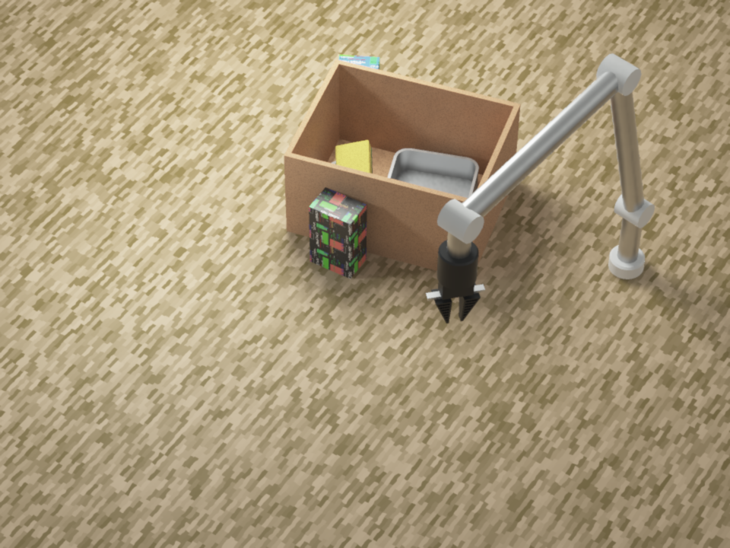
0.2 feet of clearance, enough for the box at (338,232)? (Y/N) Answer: N
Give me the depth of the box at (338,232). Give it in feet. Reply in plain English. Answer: Roughly 13.4 feet from the viewpoint.
